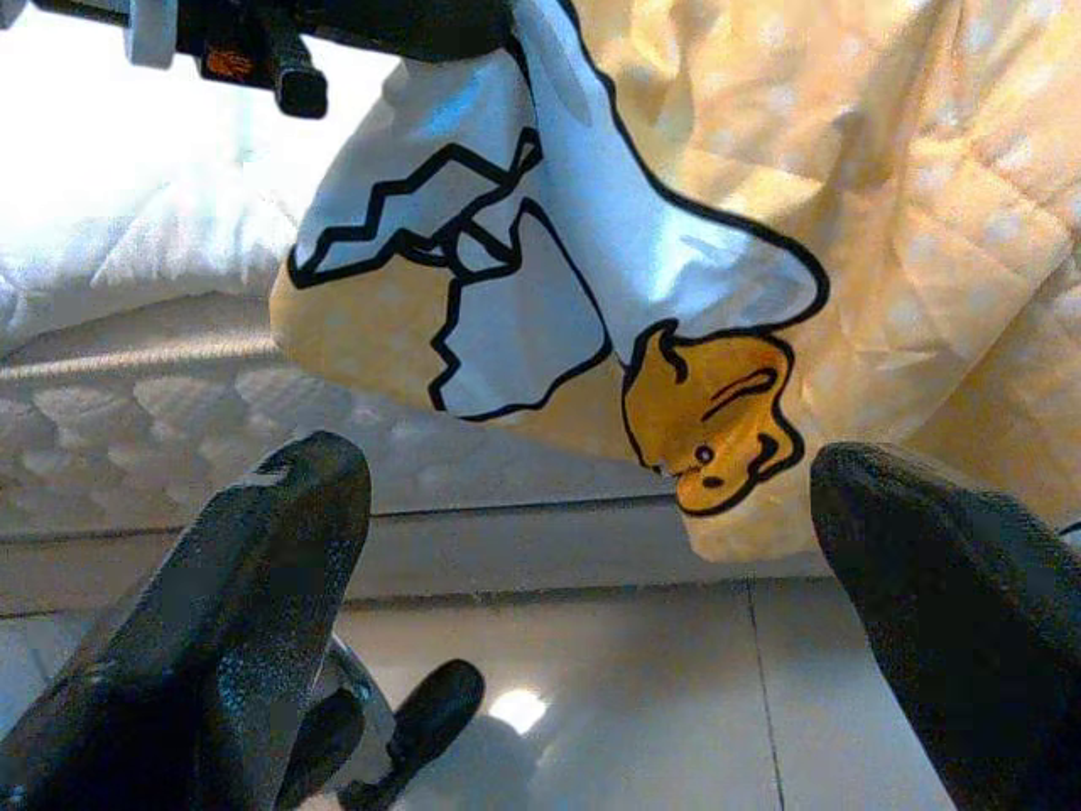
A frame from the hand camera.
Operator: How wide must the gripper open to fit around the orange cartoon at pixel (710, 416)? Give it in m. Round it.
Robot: About 0.08 m.
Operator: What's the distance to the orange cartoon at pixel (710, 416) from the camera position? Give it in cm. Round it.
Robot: About 36 cm.
